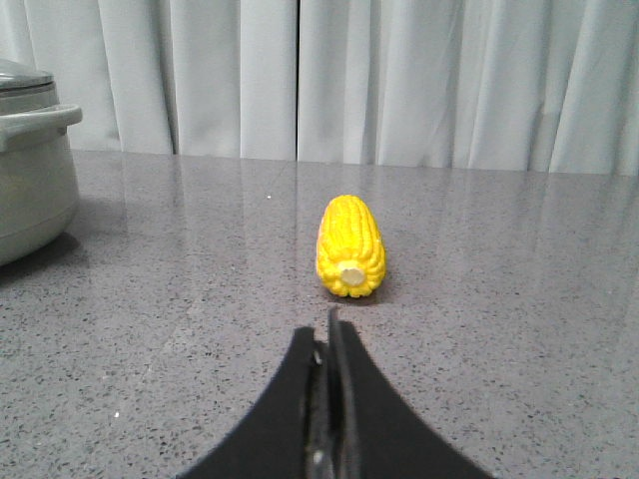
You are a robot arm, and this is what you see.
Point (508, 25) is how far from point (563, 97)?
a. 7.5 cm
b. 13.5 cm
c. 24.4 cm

b. 13.5 cm

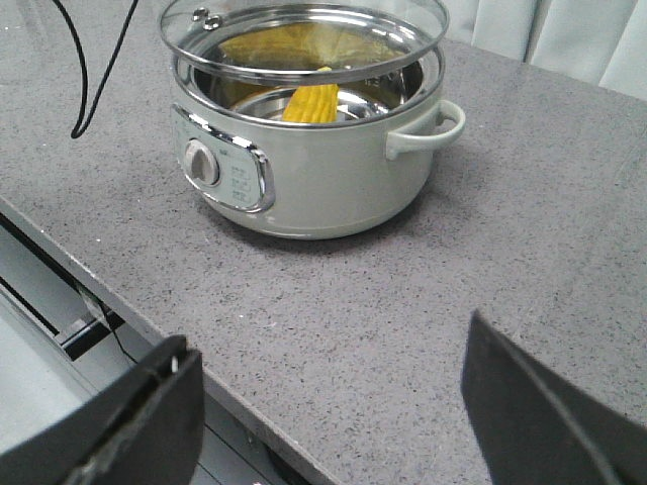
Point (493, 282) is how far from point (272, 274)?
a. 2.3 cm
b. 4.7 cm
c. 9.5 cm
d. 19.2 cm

d. 19.2 cm

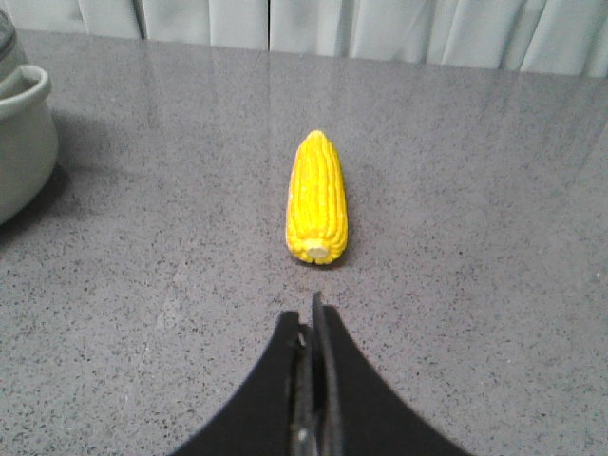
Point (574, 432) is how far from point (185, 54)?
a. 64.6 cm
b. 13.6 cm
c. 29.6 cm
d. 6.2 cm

a. 64.6 cm

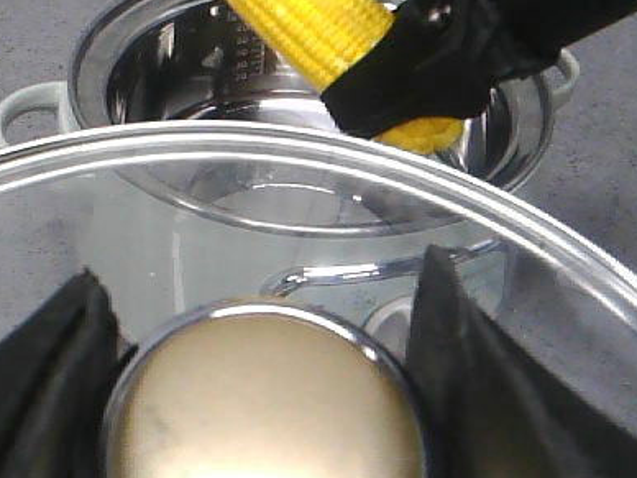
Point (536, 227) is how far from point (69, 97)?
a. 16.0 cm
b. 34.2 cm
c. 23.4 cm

c. 23.4 cm

